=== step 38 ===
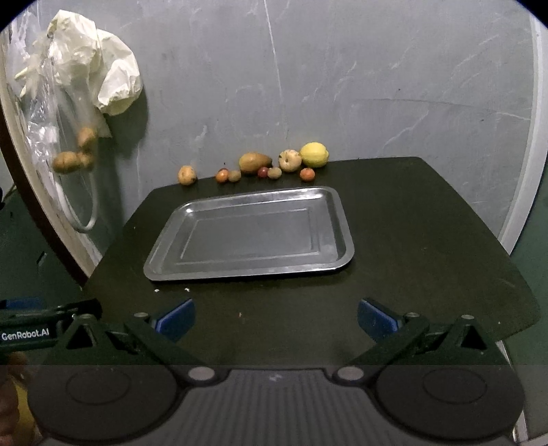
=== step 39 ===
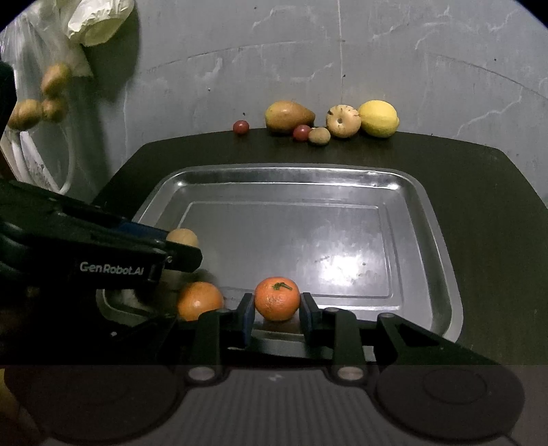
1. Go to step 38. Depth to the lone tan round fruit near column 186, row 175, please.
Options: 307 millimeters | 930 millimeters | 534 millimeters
534 millimeters
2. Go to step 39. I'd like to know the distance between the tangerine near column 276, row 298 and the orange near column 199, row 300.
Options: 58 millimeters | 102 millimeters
58 millimeters
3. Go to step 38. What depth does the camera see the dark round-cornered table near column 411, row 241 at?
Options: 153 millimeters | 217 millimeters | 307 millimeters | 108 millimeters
307 millimeters
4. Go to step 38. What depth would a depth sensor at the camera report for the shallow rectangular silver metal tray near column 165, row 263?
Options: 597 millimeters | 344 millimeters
344 millimeters
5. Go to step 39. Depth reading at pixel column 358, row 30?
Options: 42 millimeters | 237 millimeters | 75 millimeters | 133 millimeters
237 millimeters
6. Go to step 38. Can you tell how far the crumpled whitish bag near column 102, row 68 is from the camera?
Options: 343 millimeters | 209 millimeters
343 millimeters
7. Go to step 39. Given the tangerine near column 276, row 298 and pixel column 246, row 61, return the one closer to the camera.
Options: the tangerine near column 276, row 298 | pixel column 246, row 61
the tangerine near column 276, row 298
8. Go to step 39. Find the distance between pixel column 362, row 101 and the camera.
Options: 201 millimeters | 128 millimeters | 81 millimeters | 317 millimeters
317 millimeters
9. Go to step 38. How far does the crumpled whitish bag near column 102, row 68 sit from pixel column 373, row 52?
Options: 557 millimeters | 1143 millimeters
557 millimeters
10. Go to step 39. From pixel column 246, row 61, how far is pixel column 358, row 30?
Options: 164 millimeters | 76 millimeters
164 millimeters
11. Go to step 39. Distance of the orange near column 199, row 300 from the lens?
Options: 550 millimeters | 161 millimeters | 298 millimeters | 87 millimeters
161 millimeters
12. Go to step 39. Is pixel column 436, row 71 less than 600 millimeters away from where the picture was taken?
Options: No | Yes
Yes
